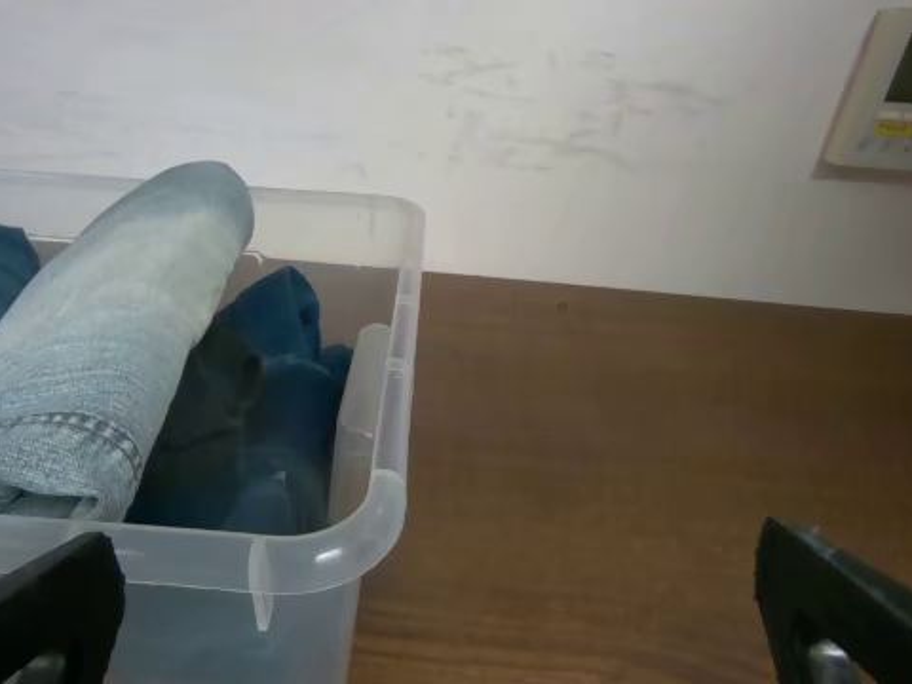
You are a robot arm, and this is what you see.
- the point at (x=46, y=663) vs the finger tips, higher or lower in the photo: Lower.
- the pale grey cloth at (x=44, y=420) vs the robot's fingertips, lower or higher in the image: Higher.
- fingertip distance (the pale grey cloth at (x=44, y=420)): 11.3 centimetres.
